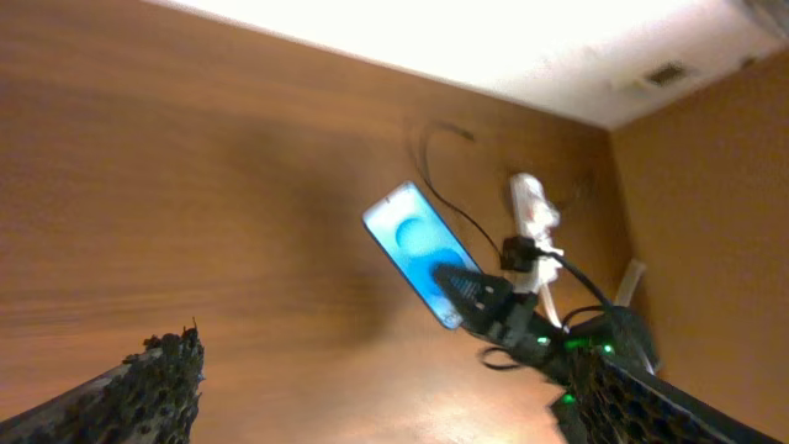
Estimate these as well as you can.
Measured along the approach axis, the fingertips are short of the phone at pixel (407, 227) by 0.325 meters.
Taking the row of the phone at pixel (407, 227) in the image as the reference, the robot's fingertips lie below it.
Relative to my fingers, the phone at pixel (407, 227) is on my right.
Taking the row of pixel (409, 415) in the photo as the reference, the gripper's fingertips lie above it.
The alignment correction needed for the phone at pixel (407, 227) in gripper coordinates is 0.013 meters to the right and 0.127 meters down.
